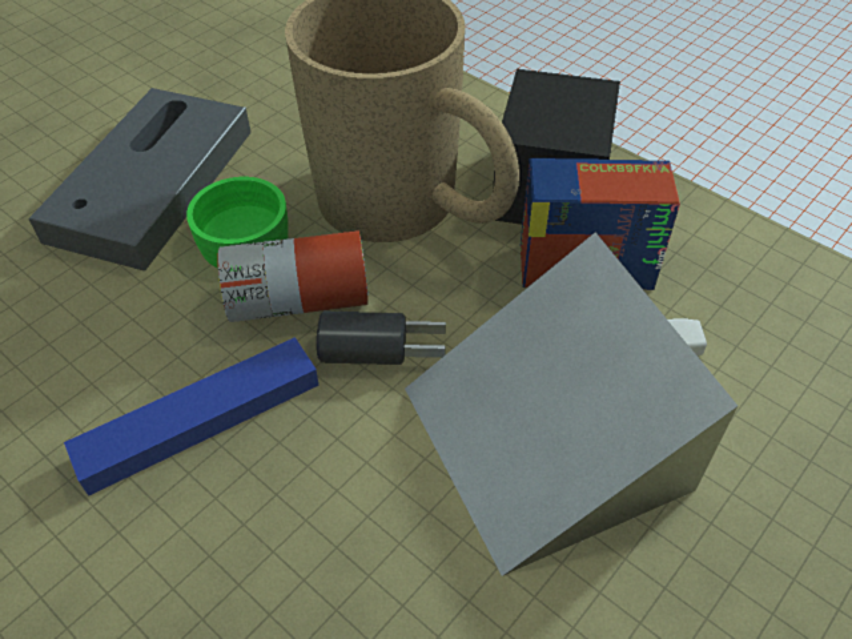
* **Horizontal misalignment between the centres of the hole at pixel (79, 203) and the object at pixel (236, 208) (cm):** 7.7
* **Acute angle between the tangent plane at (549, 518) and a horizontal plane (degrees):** 35
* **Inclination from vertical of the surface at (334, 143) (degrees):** 2
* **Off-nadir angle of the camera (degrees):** 40
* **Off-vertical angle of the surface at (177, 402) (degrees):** 90
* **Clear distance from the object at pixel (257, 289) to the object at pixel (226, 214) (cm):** 0.4
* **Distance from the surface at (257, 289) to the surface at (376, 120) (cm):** 8.6
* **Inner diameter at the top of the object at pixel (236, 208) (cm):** 4.0
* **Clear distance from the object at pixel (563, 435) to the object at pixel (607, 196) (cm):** 2.2
